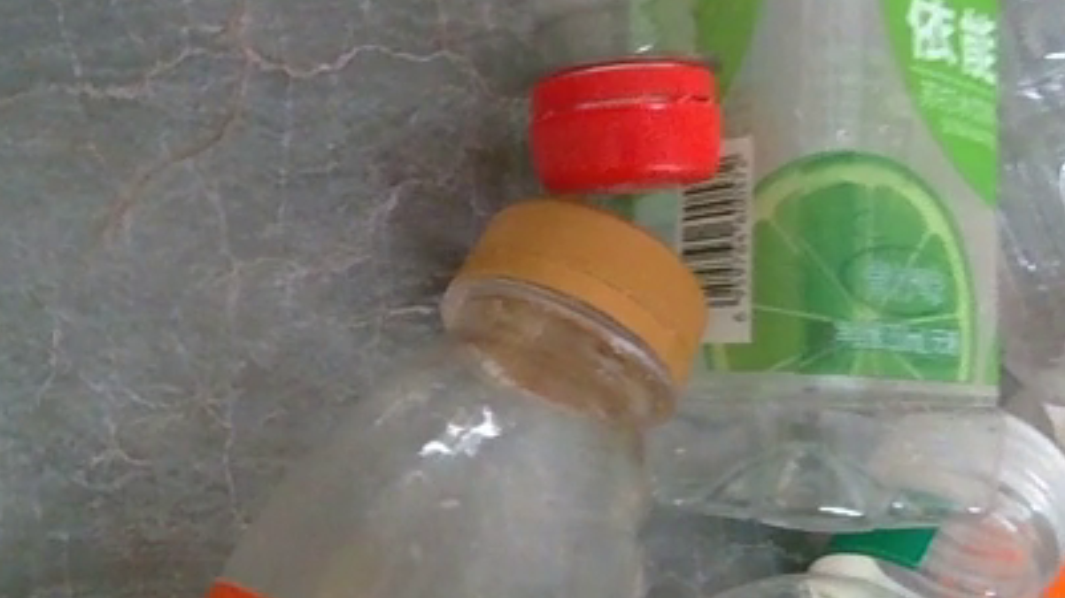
Question: Would it be false to say the green-label bottle at (853, 216) is to the right of the red cap at (628, 123) from the camera's view?
Answer: no

Question: With scissors working down from the picture's top, which of the green-label bottle at (853, 216) or the red cap at (628, 123) do they reach first?
Answer: the red cap

Question: Suppose this photo were printed on window glass so it reads correctly from indoors. Seen from indoors, is the green-label bottle at (853, 216) to the left or right of the red cap at (628, 123)?
Answer: right

